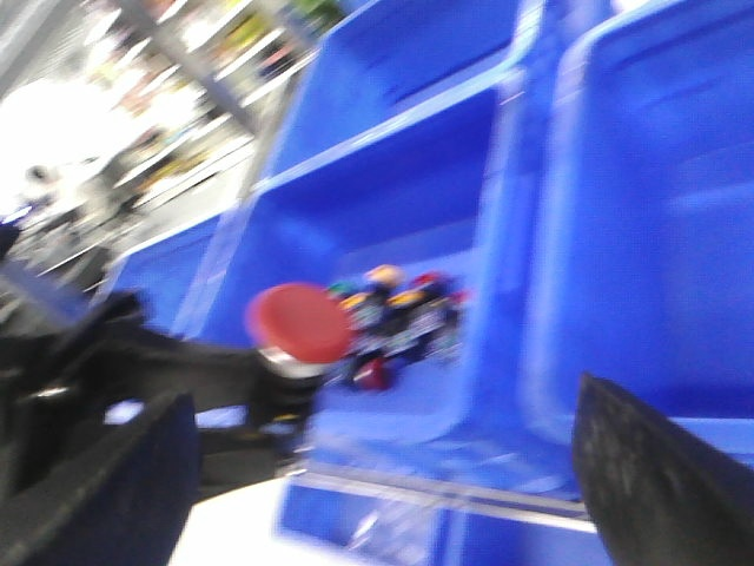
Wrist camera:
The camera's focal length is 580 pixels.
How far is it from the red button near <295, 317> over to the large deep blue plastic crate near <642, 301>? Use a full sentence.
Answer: From the red button near <295, 317> to the large deep blue plastic crate near <642, 301> it is 0.313 m.
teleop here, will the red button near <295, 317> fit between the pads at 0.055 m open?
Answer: yes
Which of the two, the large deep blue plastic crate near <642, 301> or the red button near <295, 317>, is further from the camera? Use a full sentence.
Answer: From the camera's viewpoint, the farther of the large deep blue plastic crate near <642, 301> and the red button near <295, 317> is the large deep blue plastic crate.
